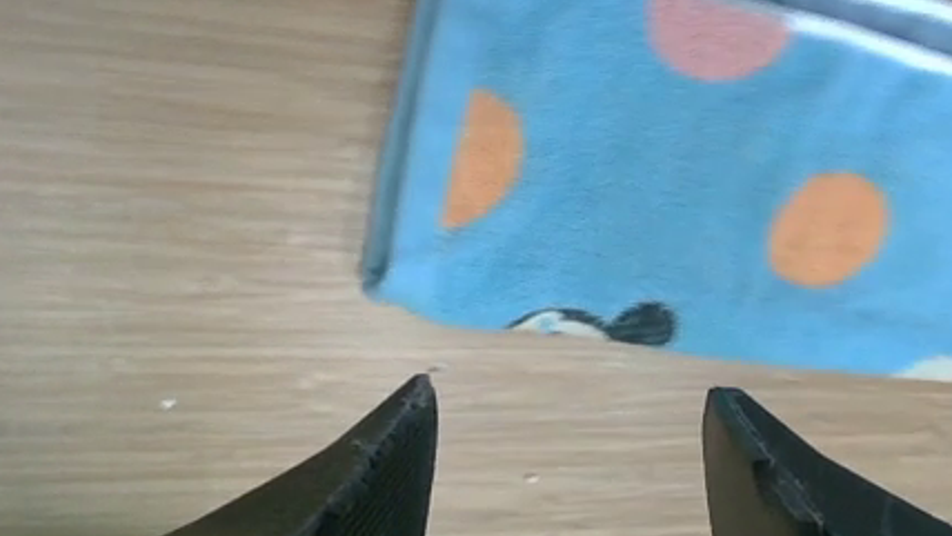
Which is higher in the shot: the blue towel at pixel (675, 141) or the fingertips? The blue towel at pixel (675, 141).
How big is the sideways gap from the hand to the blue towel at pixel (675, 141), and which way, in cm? 2.9 cm right.
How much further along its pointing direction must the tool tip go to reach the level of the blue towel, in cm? 12.7 cm.
